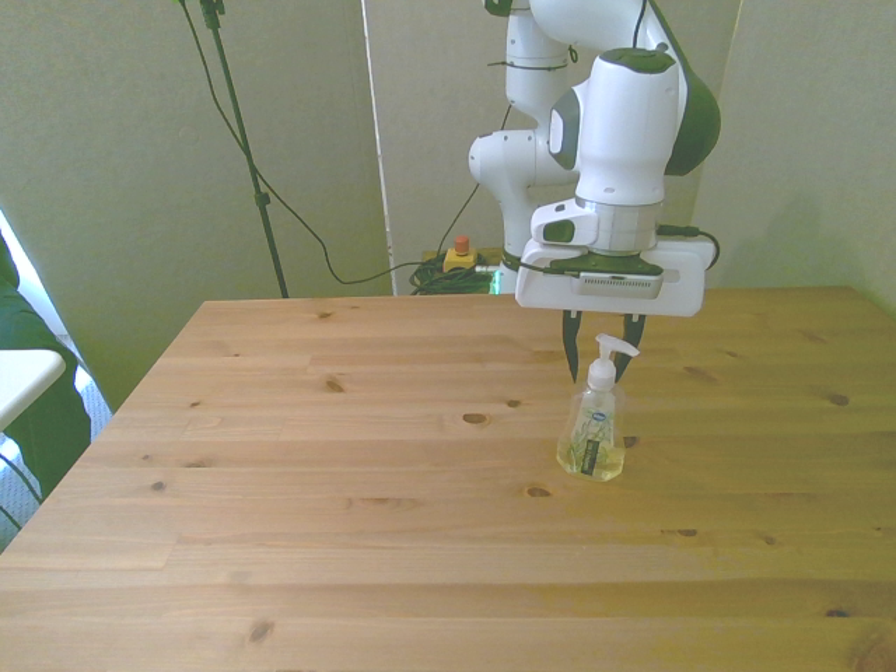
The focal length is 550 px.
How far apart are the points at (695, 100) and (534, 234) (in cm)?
22.1
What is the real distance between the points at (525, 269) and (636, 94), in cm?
19.4
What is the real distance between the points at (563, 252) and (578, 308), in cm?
7.3
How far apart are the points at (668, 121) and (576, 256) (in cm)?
14.9
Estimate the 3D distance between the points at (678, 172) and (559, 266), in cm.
17.6
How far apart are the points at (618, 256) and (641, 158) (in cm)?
10.2
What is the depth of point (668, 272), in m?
0.577
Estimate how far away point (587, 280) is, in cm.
59.2
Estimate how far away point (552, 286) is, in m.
0.601
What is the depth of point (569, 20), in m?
0.680
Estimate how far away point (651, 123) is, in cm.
49.2
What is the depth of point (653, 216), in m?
0.537
